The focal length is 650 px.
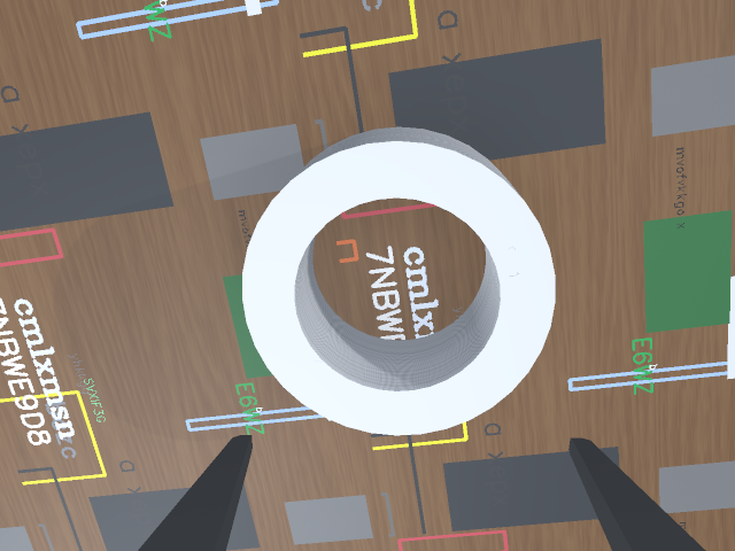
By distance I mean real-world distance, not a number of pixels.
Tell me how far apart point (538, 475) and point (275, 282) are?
16.8 cm

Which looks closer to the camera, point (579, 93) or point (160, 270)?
point (579, 93)

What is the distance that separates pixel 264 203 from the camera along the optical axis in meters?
0.280

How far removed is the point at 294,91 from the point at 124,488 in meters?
0.218

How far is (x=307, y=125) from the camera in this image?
0.268 m

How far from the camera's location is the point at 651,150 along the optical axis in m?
0.262

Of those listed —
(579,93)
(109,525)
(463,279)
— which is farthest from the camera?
(109,525)

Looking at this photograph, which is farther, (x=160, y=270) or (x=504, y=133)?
(x=160, y=270)

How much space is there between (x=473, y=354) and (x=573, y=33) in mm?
130

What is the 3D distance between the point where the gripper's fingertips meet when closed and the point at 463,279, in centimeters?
14.6

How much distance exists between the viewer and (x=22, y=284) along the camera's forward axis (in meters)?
0.299

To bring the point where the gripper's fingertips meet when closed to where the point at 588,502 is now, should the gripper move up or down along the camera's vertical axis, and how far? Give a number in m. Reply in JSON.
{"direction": "down", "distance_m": 0.073}

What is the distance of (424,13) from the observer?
0.251 m

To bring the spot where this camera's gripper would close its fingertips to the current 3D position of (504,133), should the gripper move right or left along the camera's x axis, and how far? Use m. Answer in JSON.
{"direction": "right", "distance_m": 0.046}

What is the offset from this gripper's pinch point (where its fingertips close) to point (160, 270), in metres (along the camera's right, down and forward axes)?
(-0.104, -0.040, 0.145)

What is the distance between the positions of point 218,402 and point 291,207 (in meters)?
0.127

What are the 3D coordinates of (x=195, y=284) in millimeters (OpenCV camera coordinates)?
(-78, 4, 294)

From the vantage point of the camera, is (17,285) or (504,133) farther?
(17,285)

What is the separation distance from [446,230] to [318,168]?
0.076m

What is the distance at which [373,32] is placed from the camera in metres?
0.255

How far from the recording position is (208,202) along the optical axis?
281 mm

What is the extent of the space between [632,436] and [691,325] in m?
0.060

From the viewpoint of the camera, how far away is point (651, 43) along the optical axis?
0.250 metres

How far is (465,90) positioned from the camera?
0.260 m

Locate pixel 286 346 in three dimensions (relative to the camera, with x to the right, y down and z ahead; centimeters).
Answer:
(-3.1, 2.7, 24.7)

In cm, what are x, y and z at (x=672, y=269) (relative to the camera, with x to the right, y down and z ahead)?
(13.1, -0.3, 27.8)

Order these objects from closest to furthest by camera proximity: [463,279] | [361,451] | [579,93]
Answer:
[579,93] → [463,279] → [361,451]
